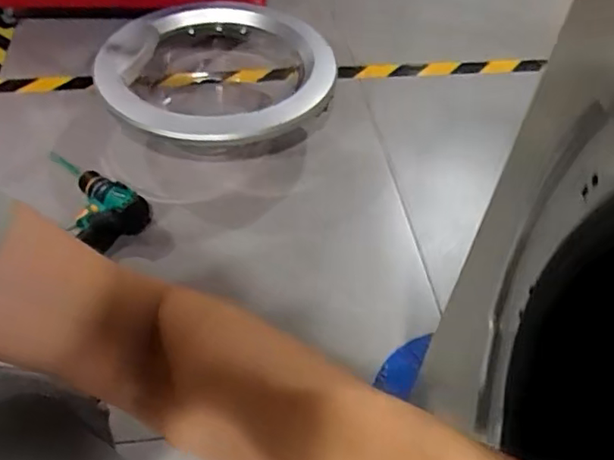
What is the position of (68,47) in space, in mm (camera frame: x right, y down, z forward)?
(-539, -413, 1308)

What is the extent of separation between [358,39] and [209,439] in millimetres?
1400

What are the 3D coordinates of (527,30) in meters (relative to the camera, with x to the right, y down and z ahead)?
(0.486, -0.441, 1.325)

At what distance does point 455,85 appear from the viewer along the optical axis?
1.272 metres

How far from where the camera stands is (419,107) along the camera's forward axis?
4.286 feet

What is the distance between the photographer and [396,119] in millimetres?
1321

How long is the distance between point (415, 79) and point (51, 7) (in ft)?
2.729

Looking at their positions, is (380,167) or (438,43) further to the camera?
(438,43)

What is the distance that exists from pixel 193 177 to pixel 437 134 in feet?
1.709

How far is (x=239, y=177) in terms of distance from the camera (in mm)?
1058

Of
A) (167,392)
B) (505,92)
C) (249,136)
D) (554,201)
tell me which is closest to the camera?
(167,392)

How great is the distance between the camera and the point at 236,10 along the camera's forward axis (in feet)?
3.767

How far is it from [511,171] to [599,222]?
14.0 cm

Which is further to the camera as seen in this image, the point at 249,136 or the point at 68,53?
the point at 68,53

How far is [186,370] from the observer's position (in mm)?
302

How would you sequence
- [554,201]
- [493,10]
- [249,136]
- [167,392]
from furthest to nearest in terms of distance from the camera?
[493,10] > [249,136] > [554,201] > [167,392]

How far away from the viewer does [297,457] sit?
0.254 m

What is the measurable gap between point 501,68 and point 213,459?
1203mm

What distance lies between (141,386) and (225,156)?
81.2cm

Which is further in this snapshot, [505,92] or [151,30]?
[505,92]

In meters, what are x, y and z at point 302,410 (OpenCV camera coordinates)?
(-0.002, 0.077, 0.255)

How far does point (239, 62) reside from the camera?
4.212 ft

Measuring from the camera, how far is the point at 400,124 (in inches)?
51.65
